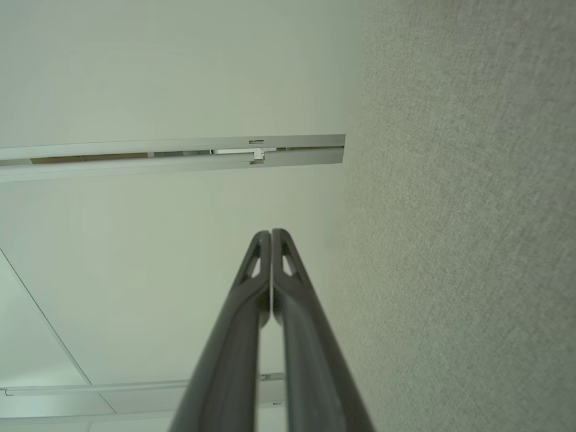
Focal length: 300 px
Prompt: Check: point (179, 104) nearer than 50 inches to camera? True or false?
Response: true

Prompt: Check: point (68, 215) nearer than 13 inches to camera? True or false?
Response: false

Prompt: Check: point (117, 176) nearer than 35 inches to camera? True or false?
Response: true

